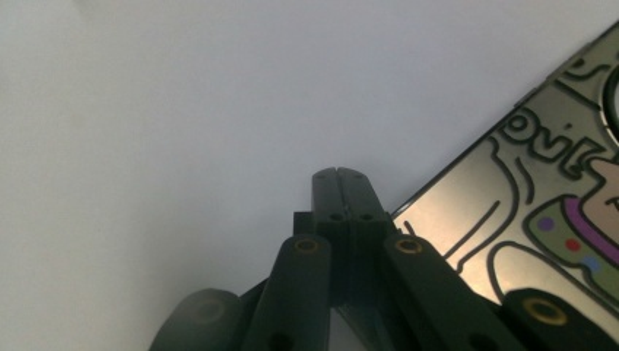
**What is the distance between the surface at x=269, y=46 and the surface at x=602, y=174, measured point to point in mm?**
141 millimeters.

**Tell me if the surface at x=529, y=154 is beyond 70 millimeters from the camera. Write 1 for yes and 0 for no.**
1

**Of the surface at x=124, y=82 and the surface at x=48, y=318, which has the smaller depth?**
The surface at x=48, y=318.

**Depth reading at the surface at x=269, y=46 in mm?**
152 millimeters.

**In three-dimensional space, how far apart are the surface at x=124, y=82 and the surface at x=410, y=157 in mm?**
143 millimeters.

